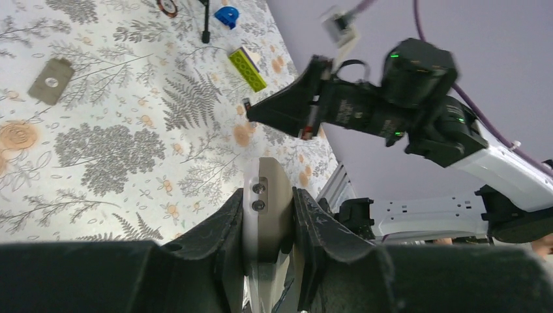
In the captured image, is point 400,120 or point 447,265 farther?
point 400,120

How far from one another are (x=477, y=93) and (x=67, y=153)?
82.8 centimetres

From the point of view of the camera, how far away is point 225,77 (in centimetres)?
56.1

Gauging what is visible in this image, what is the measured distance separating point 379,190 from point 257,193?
2.814 feet

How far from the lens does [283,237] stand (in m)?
0.11

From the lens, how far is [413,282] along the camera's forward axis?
32 millimetres

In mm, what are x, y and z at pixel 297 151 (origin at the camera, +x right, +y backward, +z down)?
(50, -709, -20)

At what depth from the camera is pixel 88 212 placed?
0.31 metres

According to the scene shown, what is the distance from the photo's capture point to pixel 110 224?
1.052ft

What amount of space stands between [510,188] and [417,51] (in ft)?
0.89

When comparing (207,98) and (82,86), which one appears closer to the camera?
(82,86)

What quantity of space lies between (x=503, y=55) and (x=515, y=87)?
0.08 metres

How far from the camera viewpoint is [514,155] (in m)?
0.37

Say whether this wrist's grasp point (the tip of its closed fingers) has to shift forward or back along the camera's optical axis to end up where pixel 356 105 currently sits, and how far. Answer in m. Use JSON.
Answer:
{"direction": "forward", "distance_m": 0.192}

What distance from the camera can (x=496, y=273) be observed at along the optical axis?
3.3 cm

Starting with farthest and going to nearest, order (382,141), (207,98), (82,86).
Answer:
(382,141) > (207,98) > (82,86)

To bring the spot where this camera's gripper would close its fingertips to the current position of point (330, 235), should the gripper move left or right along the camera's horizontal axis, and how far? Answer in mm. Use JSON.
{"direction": "right", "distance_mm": 18}

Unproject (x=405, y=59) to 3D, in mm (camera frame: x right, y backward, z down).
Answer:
(129, -280, -101)

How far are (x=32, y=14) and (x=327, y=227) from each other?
0.41m

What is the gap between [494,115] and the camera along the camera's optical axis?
68.5 cm

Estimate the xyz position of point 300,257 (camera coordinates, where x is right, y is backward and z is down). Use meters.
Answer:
(0.009, -0.106, 0.037)

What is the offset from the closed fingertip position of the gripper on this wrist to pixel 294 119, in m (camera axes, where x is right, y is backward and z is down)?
(0.024, -0.220, -0.071)

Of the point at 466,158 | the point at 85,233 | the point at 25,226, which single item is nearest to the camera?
the point at 25,226

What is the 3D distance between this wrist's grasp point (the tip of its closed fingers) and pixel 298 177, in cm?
53.7

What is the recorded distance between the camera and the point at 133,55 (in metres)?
0.40

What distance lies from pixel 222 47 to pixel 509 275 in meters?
0.61
